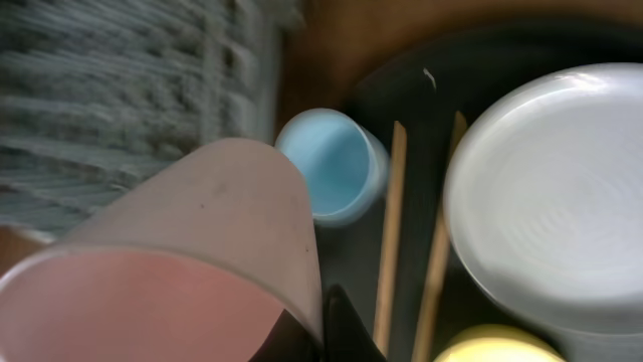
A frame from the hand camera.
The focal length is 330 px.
Work out how far the cup at [172, 250] is from pixel [136, 174]. (Unit: centimeters)
=> about 42.3 centimeters
Work out how far pixel [330, 305] is from pixel [457, 104]. (Unit: centimeters)
=> about 23.8 centimeters
Work out how far pixel [101, 147] is from pixel [488, 256]. (Unit: centimeters)
=> about 49.7 centimeters
Work out how far pixel [472, 83] is from pixel [49, 312]. (Unit: centimeters)
=> about 28.6 centimeters
Tell me how far into the scene the cup at [172, 250] sits, measured from the camera. (Unit: centimeters)
=> about 6.7 centimeters
Which has the larger depth value, pixel [472, 83] or pixel [49, 312]?
=> pixel [472, 83]
Give me the range from the camera to pixel [136, 174]. (Unit: centimeters)
=> about 43.2 centimeters
